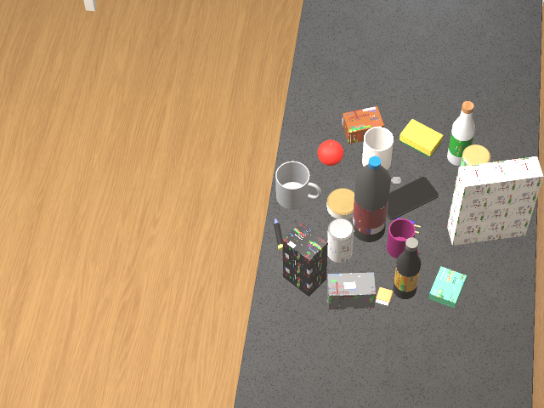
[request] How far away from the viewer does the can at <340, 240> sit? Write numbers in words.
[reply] Two hundred ninety-nine centimetres.
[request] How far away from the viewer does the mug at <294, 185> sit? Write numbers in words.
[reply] Three hundred twenty-two centimetres.
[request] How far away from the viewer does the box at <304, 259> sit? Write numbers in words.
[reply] Two hundred ninety centimetres.
